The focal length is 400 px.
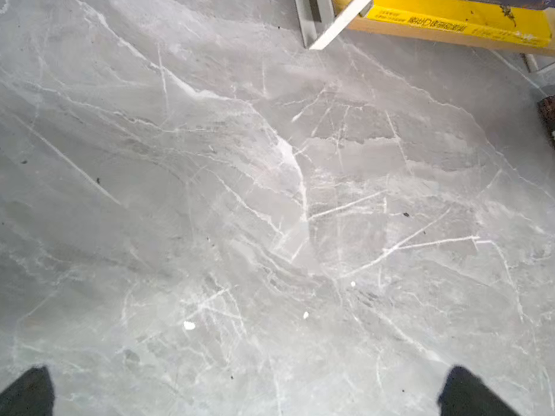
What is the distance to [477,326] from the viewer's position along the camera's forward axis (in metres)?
0.307

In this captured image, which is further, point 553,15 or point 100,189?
point 553,15

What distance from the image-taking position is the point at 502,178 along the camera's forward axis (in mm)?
361

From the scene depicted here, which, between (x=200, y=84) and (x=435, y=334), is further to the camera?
(x=435, y=334)

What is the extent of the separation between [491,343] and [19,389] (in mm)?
312

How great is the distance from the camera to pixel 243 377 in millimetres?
216

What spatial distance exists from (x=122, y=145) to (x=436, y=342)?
235 mm

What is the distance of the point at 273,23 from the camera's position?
27.2cm

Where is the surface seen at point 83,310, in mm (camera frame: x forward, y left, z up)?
(184, 91, -44)

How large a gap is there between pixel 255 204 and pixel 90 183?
92mm

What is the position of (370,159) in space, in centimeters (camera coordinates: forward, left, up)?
(29.0, -6.5, 3.4)

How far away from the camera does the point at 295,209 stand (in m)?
0.251

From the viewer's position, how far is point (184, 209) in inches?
8.52

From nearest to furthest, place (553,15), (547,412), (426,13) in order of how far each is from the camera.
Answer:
(426,13)
(547,412)
(553,15)

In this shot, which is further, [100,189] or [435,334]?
[435,334]

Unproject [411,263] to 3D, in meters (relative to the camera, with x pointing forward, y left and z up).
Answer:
(0.289, -0.092, -0.035)

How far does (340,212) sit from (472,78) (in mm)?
210

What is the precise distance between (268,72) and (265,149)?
0.173ft

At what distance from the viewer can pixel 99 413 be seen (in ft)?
0.595

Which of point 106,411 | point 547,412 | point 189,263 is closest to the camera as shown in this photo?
point 106,411

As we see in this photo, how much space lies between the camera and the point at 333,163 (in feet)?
0.896

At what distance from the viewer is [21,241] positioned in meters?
0.176

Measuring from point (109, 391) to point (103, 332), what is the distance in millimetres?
24
